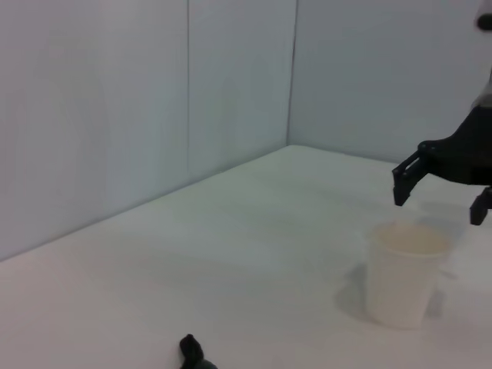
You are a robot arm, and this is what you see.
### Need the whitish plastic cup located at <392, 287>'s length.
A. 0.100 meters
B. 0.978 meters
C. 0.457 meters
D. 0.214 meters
A. 0.100 meters

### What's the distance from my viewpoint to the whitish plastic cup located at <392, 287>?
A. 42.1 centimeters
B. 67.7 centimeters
A. 42.1 centimeters

